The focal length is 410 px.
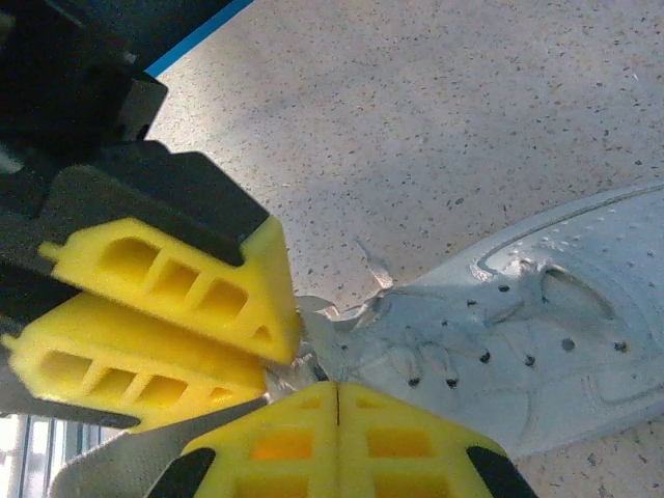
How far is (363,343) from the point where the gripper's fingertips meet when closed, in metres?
0.038

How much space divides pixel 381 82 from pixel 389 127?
0.050 m

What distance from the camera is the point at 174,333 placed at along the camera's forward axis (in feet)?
0.366

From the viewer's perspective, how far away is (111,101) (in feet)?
0.350

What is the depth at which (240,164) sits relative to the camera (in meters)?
0.357

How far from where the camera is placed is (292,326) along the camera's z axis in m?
0.112

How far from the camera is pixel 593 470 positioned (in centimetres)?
16.6

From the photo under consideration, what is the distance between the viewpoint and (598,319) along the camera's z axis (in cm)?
12.7

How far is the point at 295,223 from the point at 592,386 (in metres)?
0.213

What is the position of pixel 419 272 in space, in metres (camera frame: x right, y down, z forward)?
(0.051, 0.011, 0.239)

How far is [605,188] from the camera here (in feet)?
0.696

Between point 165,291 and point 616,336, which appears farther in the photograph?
point 616,336

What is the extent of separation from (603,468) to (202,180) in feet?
0.624

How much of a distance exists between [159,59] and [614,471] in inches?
25.20

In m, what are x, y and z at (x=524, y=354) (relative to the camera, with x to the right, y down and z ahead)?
(0.061, 0.032, 0.129)

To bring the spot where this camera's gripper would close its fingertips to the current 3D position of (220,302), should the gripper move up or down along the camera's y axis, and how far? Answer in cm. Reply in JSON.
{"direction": "up", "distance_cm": 2.2}

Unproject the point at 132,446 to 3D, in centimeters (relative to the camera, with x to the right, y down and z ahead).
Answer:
(-7.2, 6.9, 14.4)

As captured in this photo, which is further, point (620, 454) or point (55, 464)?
point (55, 464)

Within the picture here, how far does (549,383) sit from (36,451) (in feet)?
1.228

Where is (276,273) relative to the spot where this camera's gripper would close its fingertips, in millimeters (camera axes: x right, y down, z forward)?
(-16, -29, 10)

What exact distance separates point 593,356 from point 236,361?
0.110 metres

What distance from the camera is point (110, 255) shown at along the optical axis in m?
0.087

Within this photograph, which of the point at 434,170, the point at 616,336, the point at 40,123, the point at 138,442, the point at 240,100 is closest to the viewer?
the point at 40,123

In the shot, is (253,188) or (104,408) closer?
(104,408)

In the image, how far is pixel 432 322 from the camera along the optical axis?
139 mm

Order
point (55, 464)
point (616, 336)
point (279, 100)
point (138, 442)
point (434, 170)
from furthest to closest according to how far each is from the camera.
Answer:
point (279, 100) → point (55, 464) → point (434, 170) → point (138, 442) → point (616, 336)

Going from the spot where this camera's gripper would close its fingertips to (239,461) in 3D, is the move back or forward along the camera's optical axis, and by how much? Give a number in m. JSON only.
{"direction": "back", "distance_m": 0.032}
